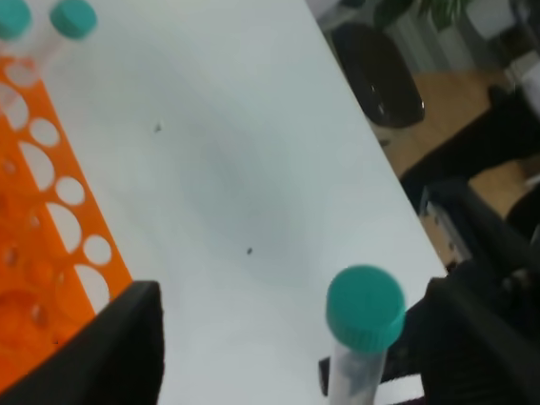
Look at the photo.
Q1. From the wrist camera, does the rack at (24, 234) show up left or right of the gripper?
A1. left

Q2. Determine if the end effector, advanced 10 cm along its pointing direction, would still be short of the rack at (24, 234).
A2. Yes.

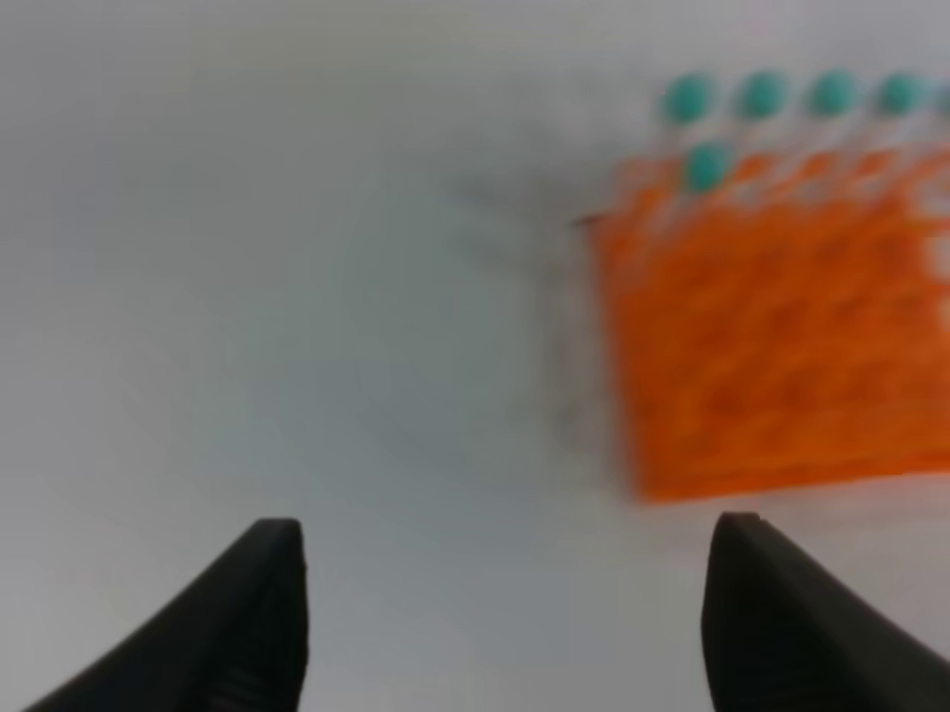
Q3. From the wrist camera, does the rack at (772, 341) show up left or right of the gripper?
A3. right

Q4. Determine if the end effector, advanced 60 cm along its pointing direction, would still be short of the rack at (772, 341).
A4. No.

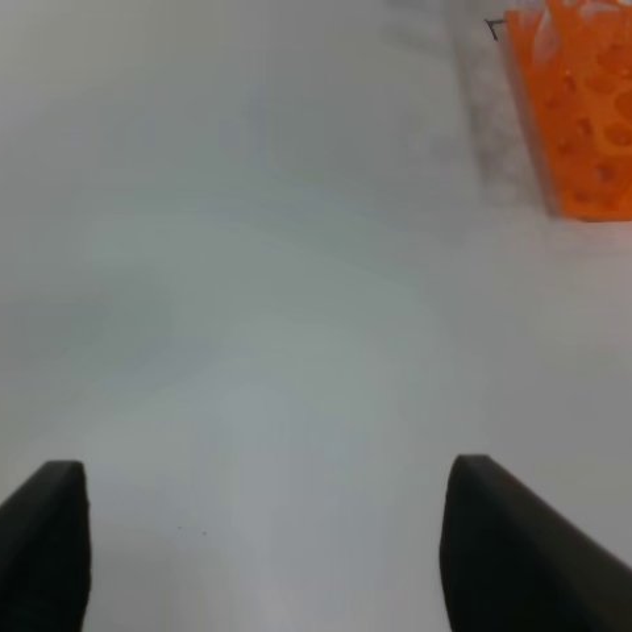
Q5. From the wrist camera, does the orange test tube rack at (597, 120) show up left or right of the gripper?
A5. right

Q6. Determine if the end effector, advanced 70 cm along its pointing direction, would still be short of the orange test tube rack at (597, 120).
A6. No.

